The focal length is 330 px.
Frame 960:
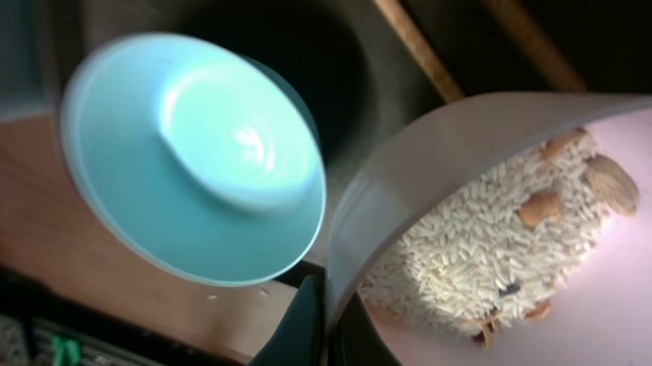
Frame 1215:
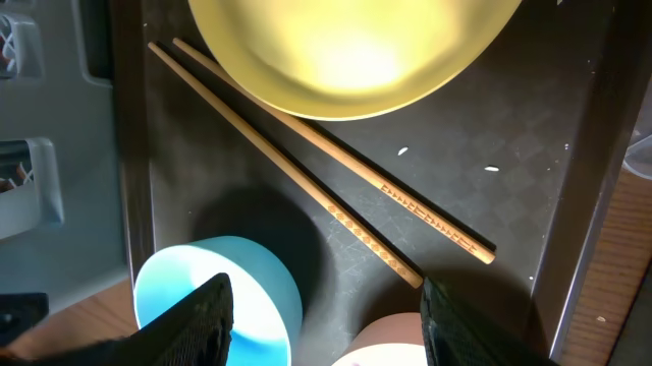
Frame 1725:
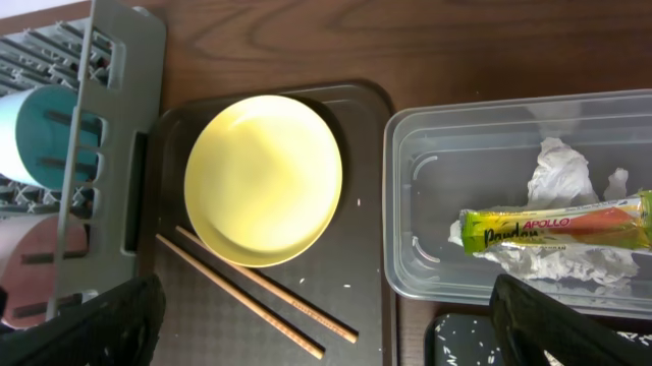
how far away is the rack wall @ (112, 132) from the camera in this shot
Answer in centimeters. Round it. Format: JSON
{"result_cm": 37}
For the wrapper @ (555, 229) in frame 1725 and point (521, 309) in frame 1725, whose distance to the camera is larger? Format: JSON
{"result": "wrapper @ (555, 229) in frame 1725"}
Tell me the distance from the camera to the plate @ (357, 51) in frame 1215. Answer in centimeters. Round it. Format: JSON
{"result_cm": 18}
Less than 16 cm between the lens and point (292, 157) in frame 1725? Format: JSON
{"result": false}
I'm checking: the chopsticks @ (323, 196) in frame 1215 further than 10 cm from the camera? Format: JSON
{"result": true}
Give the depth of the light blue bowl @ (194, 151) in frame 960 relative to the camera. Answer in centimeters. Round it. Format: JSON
{"result_cm": 19}
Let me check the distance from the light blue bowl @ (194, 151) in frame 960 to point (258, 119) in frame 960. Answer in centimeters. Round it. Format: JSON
{"result_cm": 5}
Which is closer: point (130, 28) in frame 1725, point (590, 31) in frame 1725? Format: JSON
{"result": "point (590, 31) in frame 1725"}
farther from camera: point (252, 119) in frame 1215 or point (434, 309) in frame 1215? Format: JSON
{"result": "point (252, 119) in frame 1215"}
